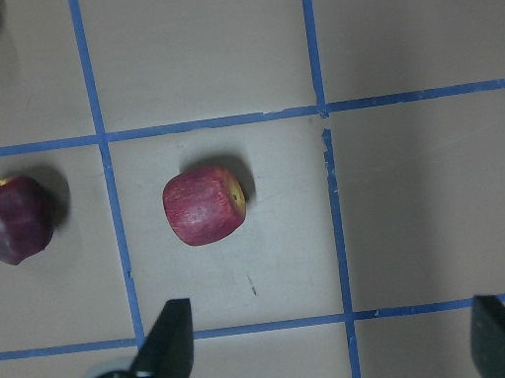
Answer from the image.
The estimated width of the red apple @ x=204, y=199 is 8 cm.
